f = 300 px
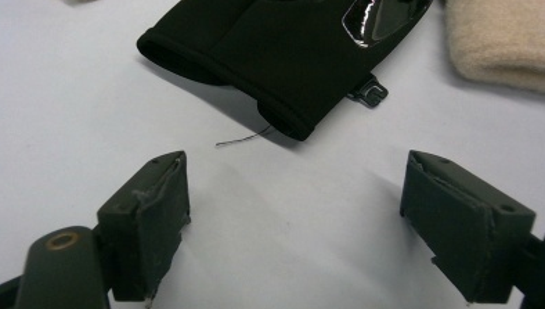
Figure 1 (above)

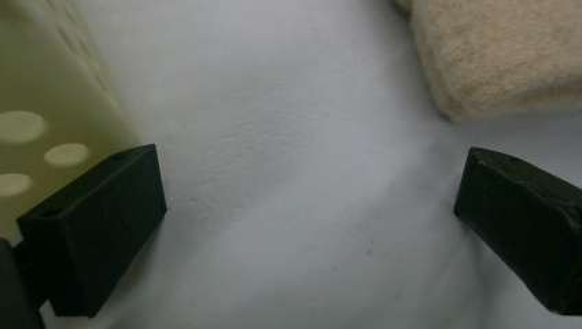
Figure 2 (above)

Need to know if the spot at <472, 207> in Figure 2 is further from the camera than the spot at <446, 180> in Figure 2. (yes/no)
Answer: No.
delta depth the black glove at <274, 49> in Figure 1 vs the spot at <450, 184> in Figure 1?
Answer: Roughly 4.7 centimetres farther from the camera.
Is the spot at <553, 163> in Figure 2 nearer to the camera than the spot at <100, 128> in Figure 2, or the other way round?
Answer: The spot at <100, 128> in Figure 2 is nearer the lens.
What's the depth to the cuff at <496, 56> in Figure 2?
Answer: I'd estimate 9.6 centimetres.
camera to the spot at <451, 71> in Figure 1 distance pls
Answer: I'd estimate 13.9 centimetres.
